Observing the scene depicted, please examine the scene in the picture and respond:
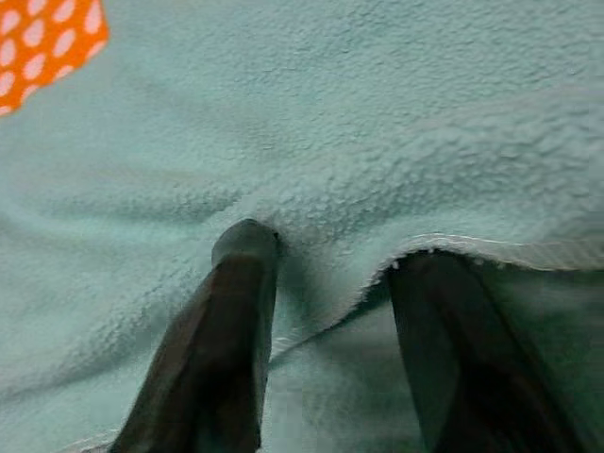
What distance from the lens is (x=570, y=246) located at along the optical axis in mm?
74

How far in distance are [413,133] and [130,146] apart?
0.368 ft

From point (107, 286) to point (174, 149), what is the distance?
0.054 m

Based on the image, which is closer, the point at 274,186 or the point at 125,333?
the point at 274,186

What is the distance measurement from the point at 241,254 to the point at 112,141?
4.28 inches

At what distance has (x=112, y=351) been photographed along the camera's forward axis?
5.12 inches

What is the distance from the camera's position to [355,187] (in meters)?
0.089

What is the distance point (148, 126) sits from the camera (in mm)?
149

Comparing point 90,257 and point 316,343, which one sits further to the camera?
point 90,257

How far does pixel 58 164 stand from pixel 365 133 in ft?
0.486

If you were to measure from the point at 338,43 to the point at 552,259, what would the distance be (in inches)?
3.18

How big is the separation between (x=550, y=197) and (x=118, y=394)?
135 millimetres

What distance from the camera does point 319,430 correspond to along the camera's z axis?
3.90 inches

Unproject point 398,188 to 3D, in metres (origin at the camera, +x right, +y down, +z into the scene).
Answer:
(0.021, -0.008, 0.084)

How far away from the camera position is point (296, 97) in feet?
0.379

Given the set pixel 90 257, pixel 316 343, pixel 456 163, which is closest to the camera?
pixel 456 163

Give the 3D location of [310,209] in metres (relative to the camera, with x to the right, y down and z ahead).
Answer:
(0.002, -0.004, 0.095)

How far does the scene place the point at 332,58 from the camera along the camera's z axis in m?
0.113

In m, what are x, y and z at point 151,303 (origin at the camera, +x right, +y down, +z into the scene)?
(-0.047, 0.025, 0.120)

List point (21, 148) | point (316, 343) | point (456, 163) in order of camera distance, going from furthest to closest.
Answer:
point (21, 148)
point (316, 343)
point (456, 163)

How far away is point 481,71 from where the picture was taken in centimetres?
8.7

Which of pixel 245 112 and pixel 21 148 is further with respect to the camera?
pixel 21 148

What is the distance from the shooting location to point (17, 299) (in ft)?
0.516
